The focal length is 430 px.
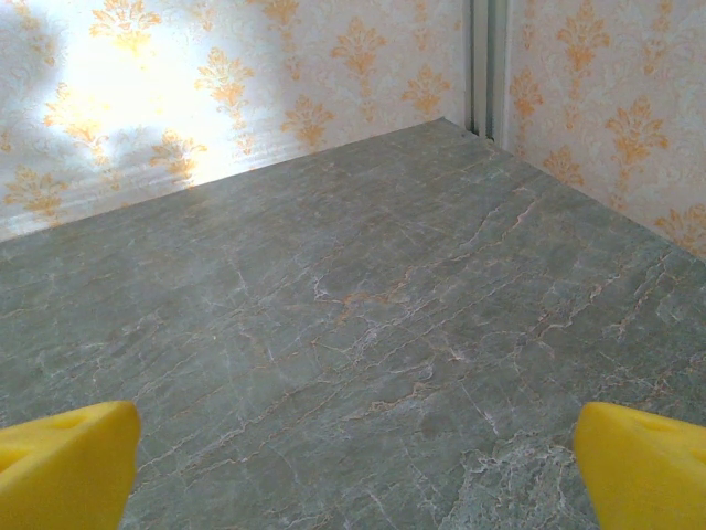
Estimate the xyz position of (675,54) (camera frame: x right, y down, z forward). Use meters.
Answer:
(0.215, -0.140, 0.289)

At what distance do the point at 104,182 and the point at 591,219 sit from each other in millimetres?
456

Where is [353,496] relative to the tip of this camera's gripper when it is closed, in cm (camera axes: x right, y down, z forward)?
(-0.2, 6.3, 8.6)

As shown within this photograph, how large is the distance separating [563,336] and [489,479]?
0.301 feet

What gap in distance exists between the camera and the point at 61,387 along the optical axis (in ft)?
0.84

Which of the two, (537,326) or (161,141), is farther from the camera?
(161,141)

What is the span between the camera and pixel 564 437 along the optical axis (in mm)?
185

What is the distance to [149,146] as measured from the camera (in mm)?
441

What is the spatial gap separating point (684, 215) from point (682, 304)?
123mm

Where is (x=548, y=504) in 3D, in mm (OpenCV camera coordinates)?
(74, 94, 165)

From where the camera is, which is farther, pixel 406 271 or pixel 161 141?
pixel 161 141

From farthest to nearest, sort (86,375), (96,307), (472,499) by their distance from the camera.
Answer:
(96,307)
(86,375)
(472,499)

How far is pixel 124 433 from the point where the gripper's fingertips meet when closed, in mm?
49

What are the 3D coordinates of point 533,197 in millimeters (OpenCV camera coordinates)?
(142, -52, 347)

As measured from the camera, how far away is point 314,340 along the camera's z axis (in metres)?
0.26

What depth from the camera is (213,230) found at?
1.260 feet

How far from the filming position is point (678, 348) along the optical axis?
212mm

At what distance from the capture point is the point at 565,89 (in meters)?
0.40

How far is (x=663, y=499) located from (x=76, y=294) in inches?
14.91

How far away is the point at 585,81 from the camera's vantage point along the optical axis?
1.227ft

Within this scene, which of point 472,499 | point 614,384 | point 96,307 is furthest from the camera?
point 96,307

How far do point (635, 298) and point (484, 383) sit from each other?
4.20 inches

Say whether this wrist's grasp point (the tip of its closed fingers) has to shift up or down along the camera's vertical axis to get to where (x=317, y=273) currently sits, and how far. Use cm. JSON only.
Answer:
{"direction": "up", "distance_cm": 2.7}

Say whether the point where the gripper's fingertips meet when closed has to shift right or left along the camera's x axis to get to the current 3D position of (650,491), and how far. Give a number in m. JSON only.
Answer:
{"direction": "right", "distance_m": 0.049}

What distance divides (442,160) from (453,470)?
313 millimetres

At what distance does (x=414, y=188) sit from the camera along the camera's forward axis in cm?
38.9
